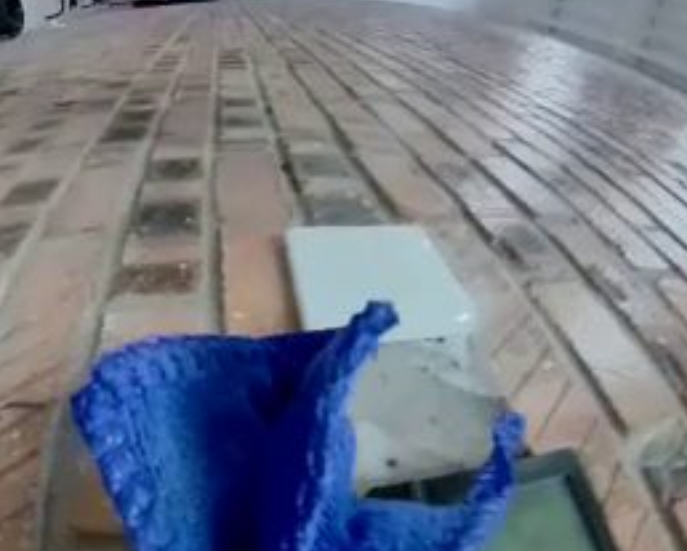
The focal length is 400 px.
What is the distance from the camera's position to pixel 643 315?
23.9cm

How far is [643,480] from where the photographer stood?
5.74 inches

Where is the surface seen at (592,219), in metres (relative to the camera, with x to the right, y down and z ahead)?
(0.218, -0.053, 0.333)

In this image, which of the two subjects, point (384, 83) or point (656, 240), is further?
point (384, 83)

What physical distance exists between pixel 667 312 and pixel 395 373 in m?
0.215

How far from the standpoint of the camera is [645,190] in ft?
1.397

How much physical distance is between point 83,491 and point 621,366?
0.869ft

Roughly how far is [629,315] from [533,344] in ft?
0.302

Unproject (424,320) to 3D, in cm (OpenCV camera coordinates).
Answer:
(3.9, 2.1, 19.1)

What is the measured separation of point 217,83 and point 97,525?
1.887ft

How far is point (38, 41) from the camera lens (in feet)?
3.544

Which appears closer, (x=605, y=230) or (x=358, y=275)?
(x=358, y=275)

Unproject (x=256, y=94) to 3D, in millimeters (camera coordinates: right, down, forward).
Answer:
(-107, -237, 502)

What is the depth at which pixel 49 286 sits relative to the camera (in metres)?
0.193

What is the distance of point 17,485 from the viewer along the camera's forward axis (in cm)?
10.7

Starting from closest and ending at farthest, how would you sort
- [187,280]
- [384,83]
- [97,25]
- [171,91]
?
[187,280] < [171,91] < [384,83] < [97,25]

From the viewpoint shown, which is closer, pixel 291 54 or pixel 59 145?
pixel 59 145

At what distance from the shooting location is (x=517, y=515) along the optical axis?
115 mm

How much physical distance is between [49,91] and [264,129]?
16.94 inches

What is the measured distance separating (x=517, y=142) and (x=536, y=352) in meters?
0.343

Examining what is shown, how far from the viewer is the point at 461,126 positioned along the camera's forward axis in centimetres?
47.5

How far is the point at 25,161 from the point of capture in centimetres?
32.3

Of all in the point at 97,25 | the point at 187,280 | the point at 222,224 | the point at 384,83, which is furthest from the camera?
the point at 97,25
